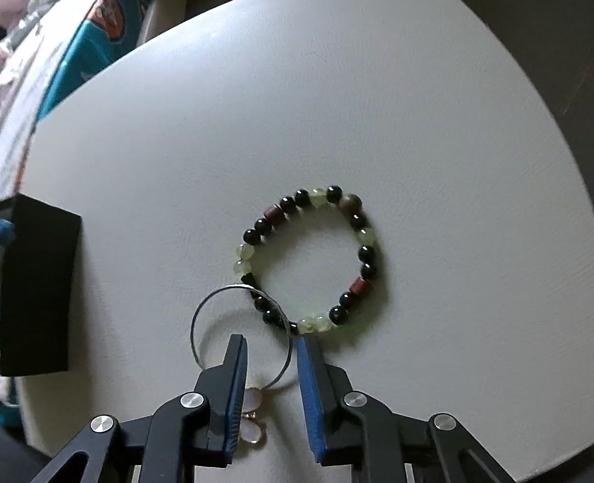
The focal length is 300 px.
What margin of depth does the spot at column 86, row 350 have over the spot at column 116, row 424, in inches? 3.5
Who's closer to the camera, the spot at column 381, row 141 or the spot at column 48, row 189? spot at column 381, row 141
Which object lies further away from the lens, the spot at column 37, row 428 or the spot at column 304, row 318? spot at column 37, row 428
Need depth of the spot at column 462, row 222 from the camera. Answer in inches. 4.5
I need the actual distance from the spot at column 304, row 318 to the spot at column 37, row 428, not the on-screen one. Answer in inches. 10.2
